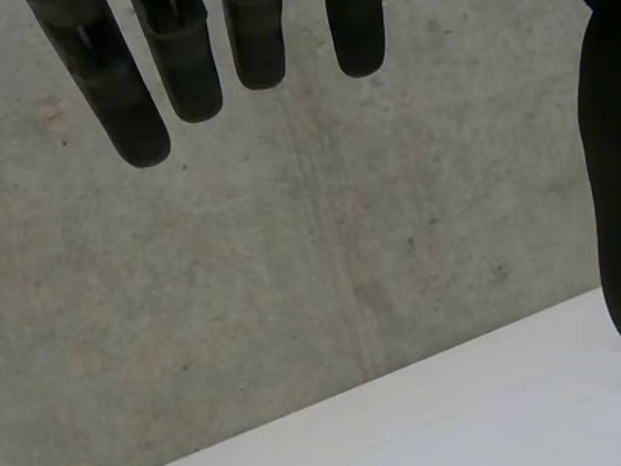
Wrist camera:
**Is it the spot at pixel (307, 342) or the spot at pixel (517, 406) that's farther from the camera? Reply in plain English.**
Measured from the camera, the farther of the spot at pixel (307, 342) and the spot at pixel (517, 406) is the spot at pixel (307, 342).

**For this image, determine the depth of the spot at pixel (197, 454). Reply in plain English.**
The spot at pixel (197, 454) has a depth from the camera of 69.8 centimeters.

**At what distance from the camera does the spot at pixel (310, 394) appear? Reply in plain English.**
By my estimate, the spot at pixel (310, 394) is 73.8 centimeters from the camera.

